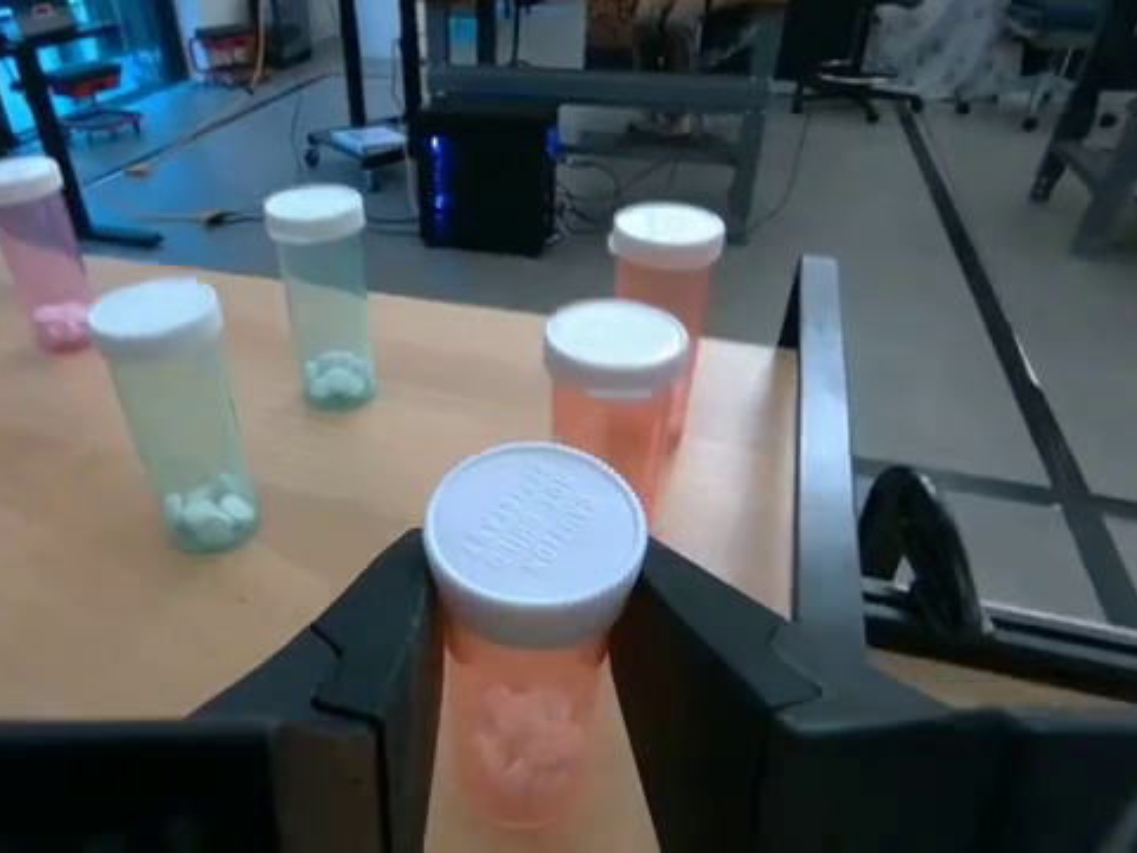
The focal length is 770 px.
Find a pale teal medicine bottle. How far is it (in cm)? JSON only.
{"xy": [155, 321], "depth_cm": 15.4}
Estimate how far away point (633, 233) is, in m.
0.18
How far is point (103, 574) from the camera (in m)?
0.18
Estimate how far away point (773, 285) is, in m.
2.49
